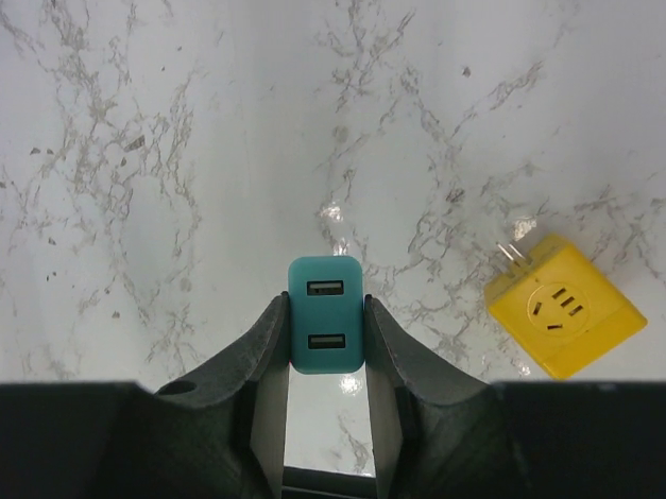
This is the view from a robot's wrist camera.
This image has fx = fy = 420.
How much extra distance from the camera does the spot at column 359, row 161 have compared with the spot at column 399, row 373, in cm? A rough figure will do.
23 centimetres
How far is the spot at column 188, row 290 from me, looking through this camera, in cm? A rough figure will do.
38 centimetres
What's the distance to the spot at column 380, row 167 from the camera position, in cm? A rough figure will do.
31 centimetres
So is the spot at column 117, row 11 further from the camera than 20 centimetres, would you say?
yes
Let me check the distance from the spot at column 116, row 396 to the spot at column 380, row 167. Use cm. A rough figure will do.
29 centimetres
